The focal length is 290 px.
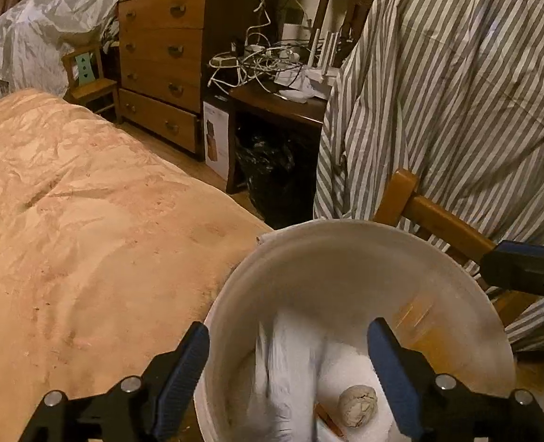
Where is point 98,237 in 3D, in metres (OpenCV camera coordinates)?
(-0.167, 0.010, 0.240)

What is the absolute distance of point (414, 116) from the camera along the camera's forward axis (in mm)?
547

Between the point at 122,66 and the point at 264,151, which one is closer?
the point at 264,151

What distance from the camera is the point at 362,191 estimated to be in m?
0.672

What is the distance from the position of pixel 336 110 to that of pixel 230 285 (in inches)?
24.53

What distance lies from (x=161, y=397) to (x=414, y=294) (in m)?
0.267

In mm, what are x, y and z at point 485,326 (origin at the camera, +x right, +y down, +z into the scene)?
(189, 87, 190)

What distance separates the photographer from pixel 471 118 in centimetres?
48.7

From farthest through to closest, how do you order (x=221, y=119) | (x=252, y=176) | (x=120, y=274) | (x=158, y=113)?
(x=158, y=113), (x=221, y=119), (x=252, y=176), (x=120, y=274)

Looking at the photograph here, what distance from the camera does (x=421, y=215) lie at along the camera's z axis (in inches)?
13.29

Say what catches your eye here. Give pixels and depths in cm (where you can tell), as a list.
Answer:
- white packet (291, 396)
- white bucket (332, 235): 25.5 cm

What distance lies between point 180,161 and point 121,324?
1222mm

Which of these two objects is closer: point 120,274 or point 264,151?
point 120,274

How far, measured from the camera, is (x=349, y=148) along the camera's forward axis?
677 millimetres

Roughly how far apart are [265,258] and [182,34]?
1.156 meters

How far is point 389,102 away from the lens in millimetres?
557

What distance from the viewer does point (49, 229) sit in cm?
24.4

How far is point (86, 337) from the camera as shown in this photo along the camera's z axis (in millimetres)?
175
